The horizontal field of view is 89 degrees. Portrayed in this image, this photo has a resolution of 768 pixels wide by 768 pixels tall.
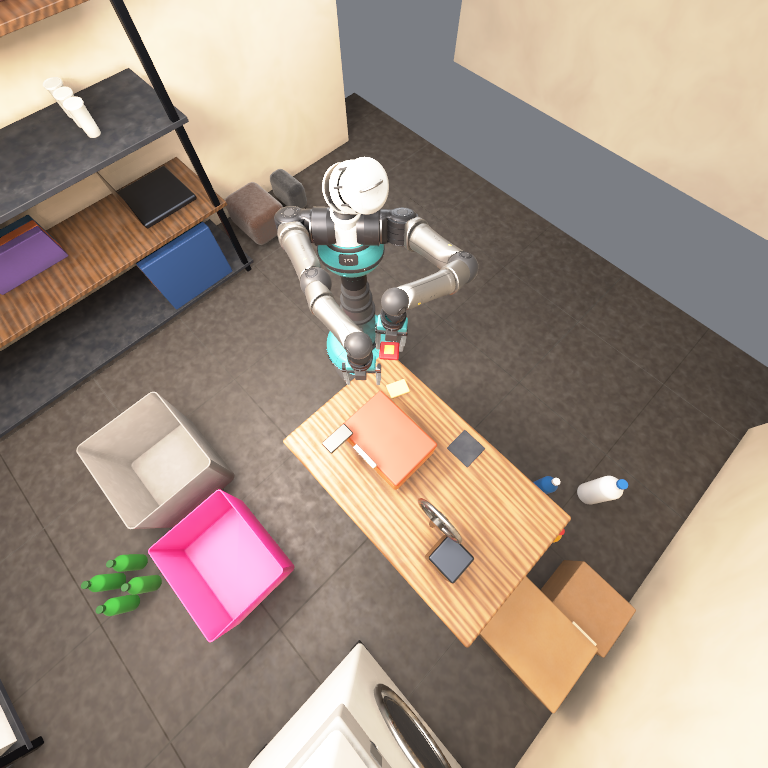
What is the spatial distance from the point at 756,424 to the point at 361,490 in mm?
2353

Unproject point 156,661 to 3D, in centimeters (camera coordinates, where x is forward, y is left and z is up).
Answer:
(178.1, 104.1, -127.0)

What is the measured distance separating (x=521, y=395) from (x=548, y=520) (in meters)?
1.074

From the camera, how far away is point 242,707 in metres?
1.714

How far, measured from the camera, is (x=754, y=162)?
2507 mm

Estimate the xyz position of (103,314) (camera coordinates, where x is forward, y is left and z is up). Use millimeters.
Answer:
(2419, 1743, 432)

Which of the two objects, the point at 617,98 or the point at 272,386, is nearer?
the point at 272,386

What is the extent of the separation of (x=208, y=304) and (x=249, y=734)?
227.2 centimetres

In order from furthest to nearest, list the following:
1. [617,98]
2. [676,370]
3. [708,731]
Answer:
[617,98], [676,370], [708,731]

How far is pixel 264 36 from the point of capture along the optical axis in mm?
2192

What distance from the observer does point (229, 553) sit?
194.9 cm

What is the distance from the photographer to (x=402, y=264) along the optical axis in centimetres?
265.4

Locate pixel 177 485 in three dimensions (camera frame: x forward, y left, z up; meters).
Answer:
(2.077, 1.102, -0.542)

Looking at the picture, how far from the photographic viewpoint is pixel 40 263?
6.337 feet

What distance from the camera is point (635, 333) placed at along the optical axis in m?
2.438

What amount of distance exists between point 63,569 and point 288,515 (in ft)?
3.680

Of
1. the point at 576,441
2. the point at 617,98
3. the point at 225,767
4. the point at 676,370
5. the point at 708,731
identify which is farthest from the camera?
the point at 617,98

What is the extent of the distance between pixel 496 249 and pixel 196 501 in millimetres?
2412

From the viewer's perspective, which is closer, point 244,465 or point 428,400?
point 428,400

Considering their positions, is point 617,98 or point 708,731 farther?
point 617,98

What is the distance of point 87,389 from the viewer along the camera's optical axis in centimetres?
230.5

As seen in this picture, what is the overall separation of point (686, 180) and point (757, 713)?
3209 millimetres

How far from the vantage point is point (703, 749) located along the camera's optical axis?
3.549ft
